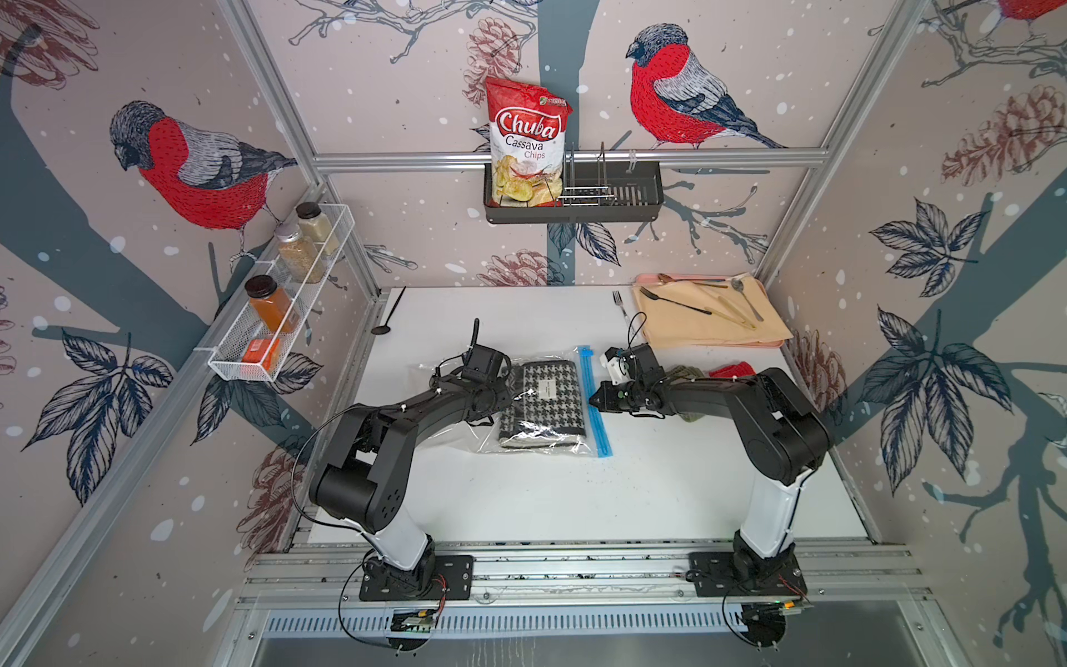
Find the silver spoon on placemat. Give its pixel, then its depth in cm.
(737, 284), 122.9 cm
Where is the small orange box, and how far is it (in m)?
(260, 351), 0.683 m
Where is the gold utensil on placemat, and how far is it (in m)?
(741, 318), 1.152 m
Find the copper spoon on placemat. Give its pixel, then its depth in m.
(663, 278), 1.242 m
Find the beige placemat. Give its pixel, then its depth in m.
(732, 309), 1.172 m
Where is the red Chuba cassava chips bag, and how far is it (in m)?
(526, 123), 0.797 m
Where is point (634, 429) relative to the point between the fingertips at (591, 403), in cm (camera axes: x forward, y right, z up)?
-5.5, 9.3, -4.9
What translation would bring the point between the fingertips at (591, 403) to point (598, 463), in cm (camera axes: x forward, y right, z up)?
-10.1, 0.4, -11.1
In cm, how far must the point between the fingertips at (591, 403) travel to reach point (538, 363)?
16.5
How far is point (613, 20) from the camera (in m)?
0.784
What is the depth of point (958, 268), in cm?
67.0
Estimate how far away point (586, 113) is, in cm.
91.2
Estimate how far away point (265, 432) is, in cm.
81.1
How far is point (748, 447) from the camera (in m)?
0.543
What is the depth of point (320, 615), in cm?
71.5
